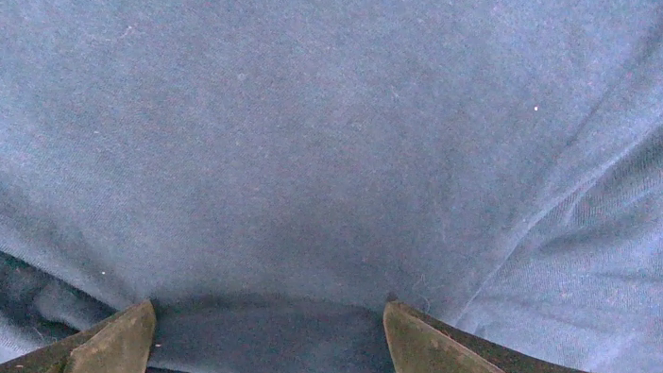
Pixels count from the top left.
Question: What forward advance puts the fingertips level with the garment at pixel 266,150?
Answer: 1.5 centimetres.

Question: Is the gripper lined up with the garment at pixel 266,150 to within 2.6 centimetres?
[A] Yes
[B] No
Answer: [B]

